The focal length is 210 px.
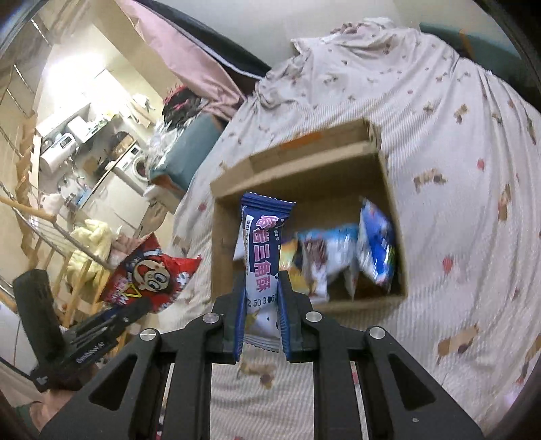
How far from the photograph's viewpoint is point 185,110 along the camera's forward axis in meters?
0.86

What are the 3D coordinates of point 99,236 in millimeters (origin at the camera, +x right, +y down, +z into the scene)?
(-1693, 121, 1695)

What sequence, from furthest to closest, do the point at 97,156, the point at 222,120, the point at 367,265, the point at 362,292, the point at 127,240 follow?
the point at 97,156
the point at 127,240
the point at 222,120
the point at 362,292
the point at 367,265

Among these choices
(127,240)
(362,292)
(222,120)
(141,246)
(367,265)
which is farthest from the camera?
(127,240)

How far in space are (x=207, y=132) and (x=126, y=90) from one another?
273.3cm

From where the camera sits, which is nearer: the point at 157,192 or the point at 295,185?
the point at 295,185

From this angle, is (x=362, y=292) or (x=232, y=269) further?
(x=232, y=269)

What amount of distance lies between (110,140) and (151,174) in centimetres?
284.1

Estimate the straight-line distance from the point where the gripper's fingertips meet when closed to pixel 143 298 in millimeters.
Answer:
147

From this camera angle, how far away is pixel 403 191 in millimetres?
318

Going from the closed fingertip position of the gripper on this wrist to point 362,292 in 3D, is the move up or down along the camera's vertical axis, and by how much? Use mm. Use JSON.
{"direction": "down", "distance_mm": 55}

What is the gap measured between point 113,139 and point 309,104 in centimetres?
295.6

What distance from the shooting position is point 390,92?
1.499 ft

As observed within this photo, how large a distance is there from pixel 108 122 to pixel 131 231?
1696 millimetres

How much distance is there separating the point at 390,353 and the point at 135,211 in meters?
2.90

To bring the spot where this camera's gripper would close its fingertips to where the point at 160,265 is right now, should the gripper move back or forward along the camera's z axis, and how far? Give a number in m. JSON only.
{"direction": "forward", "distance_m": 0.059}

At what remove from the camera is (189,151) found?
65.4 centimetres

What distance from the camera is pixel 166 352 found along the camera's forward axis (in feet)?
0.20

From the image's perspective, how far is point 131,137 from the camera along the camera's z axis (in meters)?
2.41

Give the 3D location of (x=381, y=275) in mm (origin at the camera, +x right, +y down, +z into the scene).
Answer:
(125, 52, 188)

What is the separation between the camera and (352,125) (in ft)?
1.19

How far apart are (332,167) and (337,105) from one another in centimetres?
51.5

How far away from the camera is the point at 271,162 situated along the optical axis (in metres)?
0.47

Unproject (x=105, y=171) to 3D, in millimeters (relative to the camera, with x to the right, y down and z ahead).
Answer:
(-2068, -709, 2116)

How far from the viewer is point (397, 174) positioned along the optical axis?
1.119ft

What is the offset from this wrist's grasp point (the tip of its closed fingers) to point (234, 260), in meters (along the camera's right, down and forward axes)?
(-0.050, 0.028, 0.241)

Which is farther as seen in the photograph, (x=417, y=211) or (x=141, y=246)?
(x=417, y=211)
